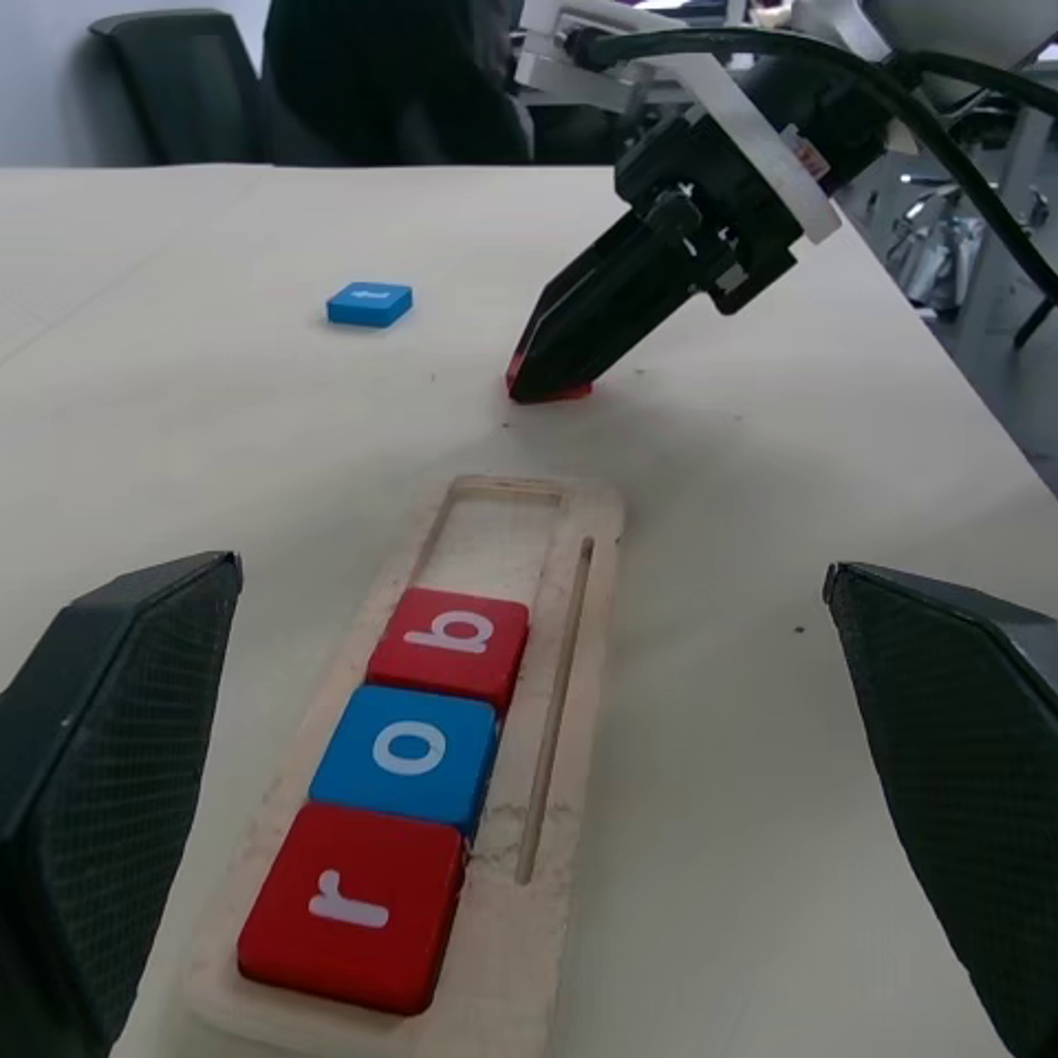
Which side edge, right or left, could the red tile @ column 353, row 909 reach only after the longer sideways trip?
[A] left [B] right
Answer:
[B]
If the image were rotated by two quarter turns, would the red tile @ column 353, row 909 sit on the left or right?
[A] right [B] left
Answer:
[A]
